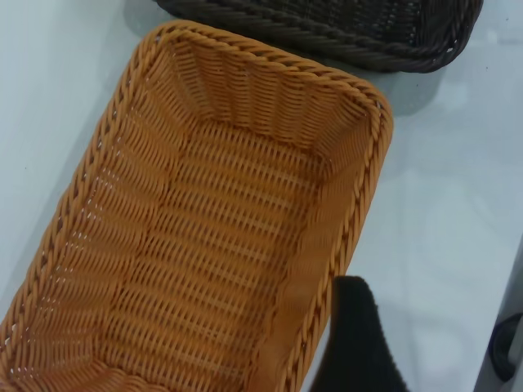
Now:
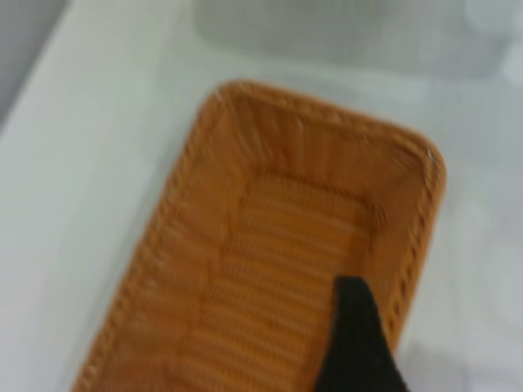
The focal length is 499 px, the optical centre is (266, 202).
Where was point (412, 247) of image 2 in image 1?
[356, 197]
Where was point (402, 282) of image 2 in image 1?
[345, 232]
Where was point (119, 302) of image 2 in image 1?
[44, 256]
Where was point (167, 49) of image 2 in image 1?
out of view
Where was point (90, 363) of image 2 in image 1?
[12, 320]
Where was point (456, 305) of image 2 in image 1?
[395, 258]
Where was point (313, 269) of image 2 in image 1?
[256, 222]
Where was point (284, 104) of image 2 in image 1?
[228, 45]
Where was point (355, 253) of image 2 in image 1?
[299, 206]
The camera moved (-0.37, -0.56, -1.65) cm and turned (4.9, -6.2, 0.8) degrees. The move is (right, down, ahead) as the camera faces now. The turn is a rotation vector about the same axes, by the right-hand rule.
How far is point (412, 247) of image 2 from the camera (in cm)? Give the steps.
In image 1: (356, 197)
Lens distortion: small
With the camera's turn undone = (356, 197) rotated by (-4.9, 6.2, -0.8) degrees = (414, 239)
Disparity in y = 239 − 247 = -8 px, too small to triangulate
Depth ≈ 34.0 cm
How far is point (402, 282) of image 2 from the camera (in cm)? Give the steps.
In image 1: (345, 232)
Lens distortion: small
With the camera's turn undone = (345, 232) rotated by (-4.9, 6.2, -0.8) degrees = (403, 275)
Disparity in y = 275 − 282 = -7 px, too small to triangulate
Depth ≈ 33.4 cm
